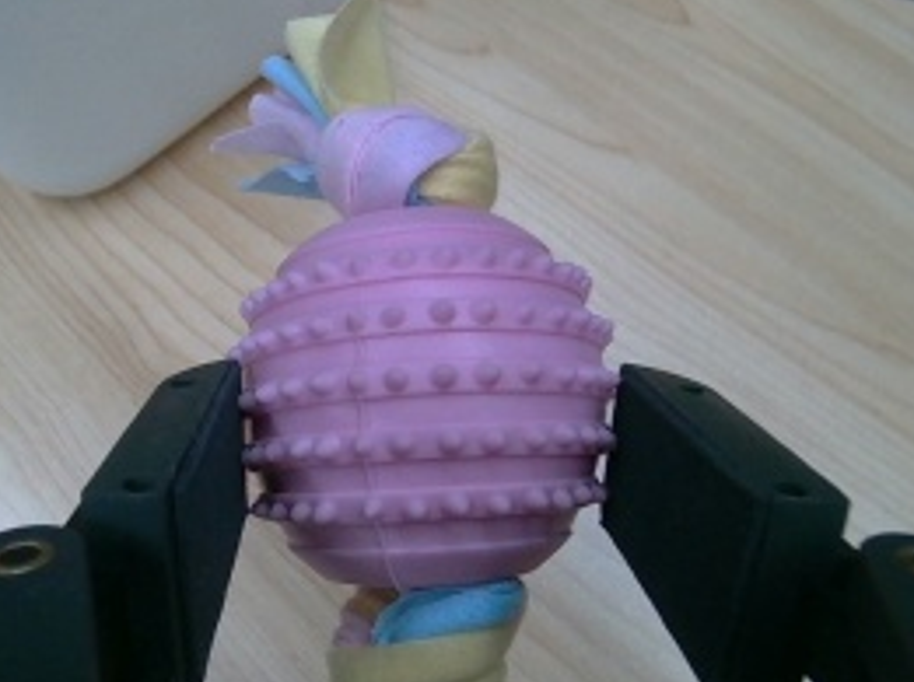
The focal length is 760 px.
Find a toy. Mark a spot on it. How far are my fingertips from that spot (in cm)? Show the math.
Where the fingertips would meet: at (426, 453), depth: about 11.2 cm
Toy: at (432, 382), depth: about 8.9 cm
Forward = object depth - fingertip depth = 8.9 - 11.2 = -2.3 cm
Right of the fingertips: about -0.1 cm
Down from the fingertips: about -1.0 cm
Straight-line distance = sqrt(forward^2 + right^2 + down^2) = sqrt((-2.3)^2 + (-0.1)^2 + (-1.0)^2) = 2.5 cm
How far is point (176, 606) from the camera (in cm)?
7.6
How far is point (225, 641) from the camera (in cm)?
21.6
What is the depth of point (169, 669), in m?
0.078
